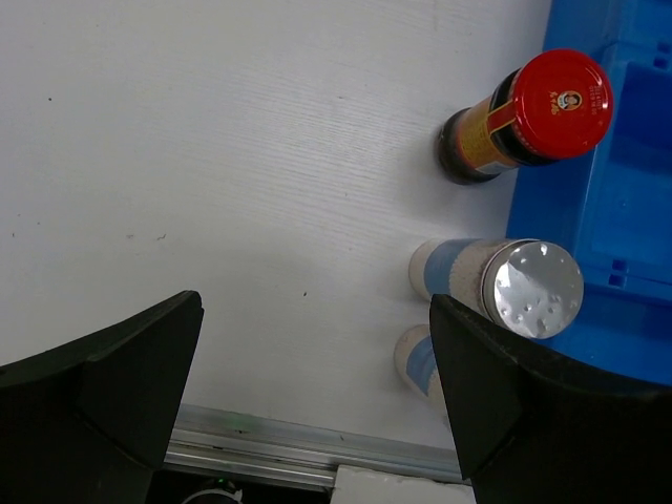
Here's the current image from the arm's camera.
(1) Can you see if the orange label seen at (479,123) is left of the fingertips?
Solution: No.
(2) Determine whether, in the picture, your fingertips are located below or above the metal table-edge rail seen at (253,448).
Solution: Above.
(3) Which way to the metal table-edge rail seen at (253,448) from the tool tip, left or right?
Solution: Left.
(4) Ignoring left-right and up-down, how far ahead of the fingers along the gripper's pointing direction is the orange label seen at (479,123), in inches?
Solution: 6.8 in.
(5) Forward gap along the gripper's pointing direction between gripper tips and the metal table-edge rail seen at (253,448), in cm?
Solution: 1.9 cm.
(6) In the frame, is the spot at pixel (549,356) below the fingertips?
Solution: Yes.
